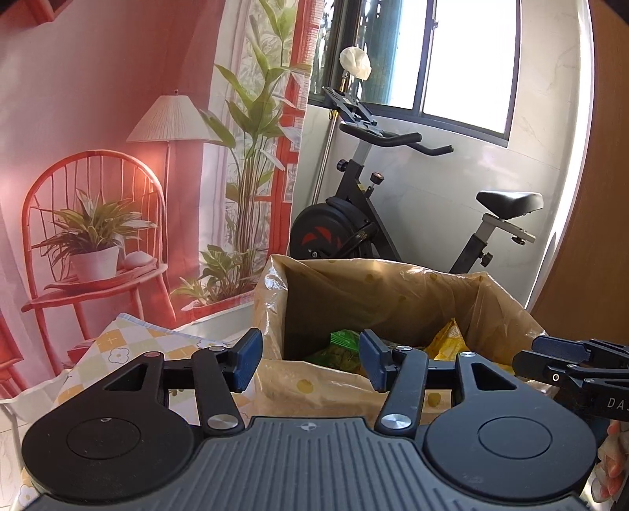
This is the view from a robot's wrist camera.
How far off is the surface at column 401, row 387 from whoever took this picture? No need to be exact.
Roughly 8 cm.
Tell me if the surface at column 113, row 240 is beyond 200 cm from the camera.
No
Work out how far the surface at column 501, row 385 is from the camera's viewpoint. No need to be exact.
Looks like 7 cm.
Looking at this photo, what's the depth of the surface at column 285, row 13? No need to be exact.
Roughly 67 cm from the viewpoint.
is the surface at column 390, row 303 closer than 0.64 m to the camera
Yes
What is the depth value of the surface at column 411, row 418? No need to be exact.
The surface at column 411, row 418 sits about 6 cm away.
